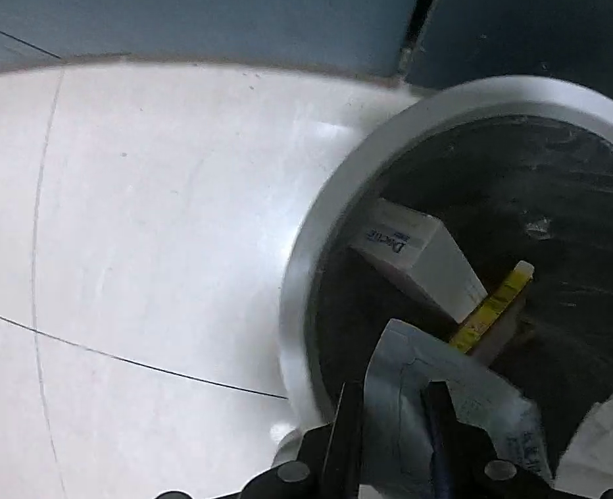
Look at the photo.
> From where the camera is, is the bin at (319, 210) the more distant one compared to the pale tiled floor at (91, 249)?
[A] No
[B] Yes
[A]
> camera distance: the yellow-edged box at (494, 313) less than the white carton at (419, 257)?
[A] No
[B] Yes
[A]
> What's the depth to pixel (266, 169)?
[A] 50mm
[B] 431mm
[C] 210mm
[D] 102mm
[B]
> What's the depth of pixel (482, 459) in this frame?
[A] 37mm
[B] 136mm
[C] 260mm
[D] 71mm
[D]
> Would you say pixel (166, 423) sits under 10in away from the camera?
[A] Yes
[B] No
[B]
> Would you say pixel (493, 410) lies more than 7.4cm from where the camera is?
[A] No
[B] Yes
[B]
